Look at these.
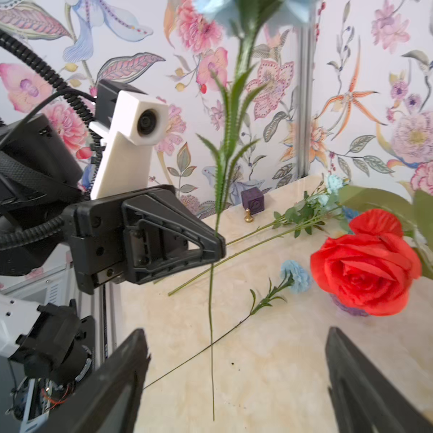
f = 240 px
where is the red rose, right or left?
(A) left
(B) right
B
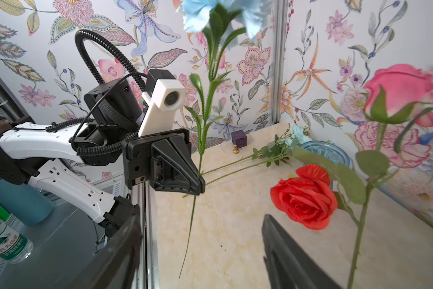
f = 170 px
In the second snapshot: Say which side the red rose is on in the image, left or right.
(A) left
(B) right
B
